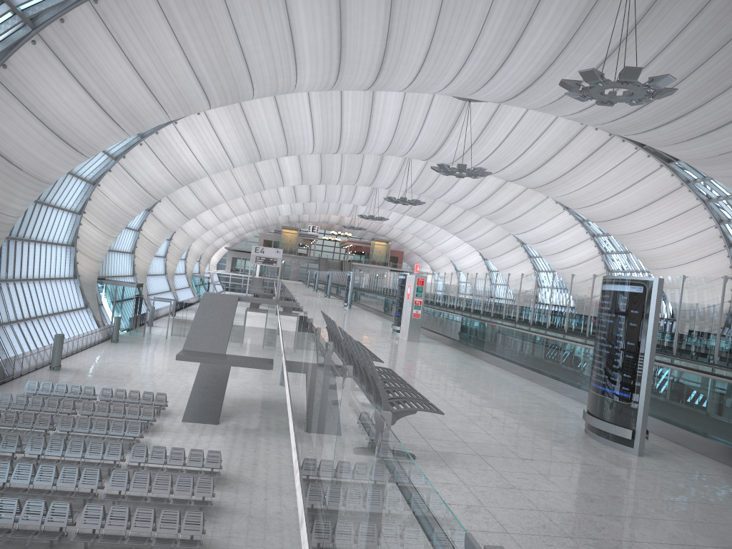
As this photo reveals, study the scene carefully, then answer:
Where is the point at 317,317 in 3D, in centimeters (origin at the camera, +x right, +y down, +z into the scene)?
(-170, 153, 2238)

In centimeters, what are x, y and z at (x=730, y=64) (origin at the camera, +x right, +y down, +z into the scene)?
(1571, -903, 2728)

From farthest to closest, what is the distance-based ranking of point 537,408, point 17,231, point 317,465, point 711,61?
point 17,231 > point 711,61 > point 537,408 > point 317,465

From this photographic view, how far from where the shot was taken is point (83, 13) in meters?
22.7

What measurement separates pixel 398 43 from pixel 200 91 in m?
9.00

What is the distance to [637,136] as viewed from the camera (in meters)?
35.3

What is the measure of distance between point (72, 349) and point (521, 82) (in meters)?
29.7

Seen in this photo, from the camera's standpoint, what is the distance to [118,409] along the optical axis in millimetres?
23223

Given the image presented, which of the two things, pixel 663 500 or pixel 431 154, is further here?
pixel 431 154

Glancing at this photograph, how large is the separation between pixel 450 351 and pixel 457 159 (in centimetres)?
3619

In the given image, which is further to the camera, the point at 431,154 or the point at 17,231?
the point at 431,154

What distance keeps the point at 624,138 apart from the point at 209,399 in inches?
1295

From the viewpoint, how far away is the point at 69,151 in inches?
1098

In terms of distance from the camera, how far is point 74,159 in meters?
28.9

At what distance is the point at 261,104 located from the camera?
41431 millimetres

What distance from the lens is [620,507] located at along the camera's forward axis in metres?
4.80

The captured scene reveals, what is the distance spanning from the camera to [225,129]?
42.7 metres

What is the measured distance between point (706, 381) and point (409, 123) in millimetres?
39118

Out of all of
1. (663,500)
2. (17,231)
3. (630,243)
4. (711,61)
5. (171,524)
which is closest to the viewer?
(663,500)

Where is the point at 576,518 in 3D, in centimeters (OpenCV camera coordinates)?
(147, 171, 443)

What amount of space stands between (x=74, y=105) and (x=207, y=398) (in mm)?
13253

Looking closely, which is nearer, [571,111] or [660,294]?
[660,294]

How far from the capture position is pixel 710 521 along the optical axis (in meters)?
4.74
